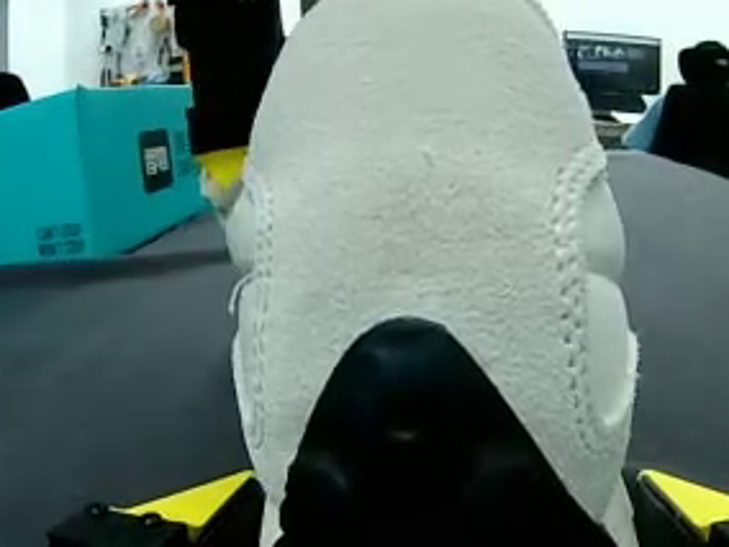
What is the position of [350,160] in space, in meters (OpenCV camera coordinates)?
(-0.002, -0.017, 0.082)

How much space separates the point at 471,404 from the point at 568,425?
0.71 inches

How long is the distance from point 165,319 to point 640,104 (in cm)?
311.3

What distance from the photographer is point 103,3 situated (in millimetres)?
3108

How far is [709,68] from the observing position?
1.65 meters

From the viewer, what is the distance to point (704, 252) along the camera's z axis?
0.31 m

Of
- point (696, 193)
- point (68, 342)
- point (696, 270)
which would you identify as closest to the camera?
point (68, 342)

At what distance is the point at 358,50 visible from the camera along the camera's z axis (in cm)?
8.5

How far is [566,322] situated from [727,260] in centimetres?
29.9

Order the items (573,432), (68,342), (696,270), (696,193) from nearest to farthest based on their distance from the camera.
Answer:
(573,432), (68,342), (696,270), (696,193)

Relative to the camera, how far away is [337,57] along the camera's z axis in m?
0.09

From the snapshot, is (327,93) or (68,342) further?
(68,342)

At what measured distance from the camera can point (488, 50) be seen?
0.269 ft

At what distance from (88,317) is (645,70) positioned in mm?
3187

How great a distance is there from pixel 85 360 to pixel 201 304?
0.08 meters

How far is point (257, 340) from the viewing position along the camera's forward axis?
0.276ft

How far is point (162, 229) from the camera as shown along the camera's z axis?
0.49 m

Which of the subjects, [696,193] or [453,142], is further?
[696,193]

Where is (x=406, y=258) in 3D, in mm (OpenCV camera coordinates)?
(6, -2, 78)

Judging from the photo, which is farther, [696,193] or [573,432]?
[696,193]

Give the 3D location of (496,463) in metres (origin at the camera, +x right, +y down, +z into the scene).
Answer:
(0.016, 0.024, 0.063)

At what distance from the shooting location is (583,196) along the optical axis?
7.9 centimetres

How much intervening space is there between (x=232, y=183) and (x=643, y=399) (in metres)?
0.15
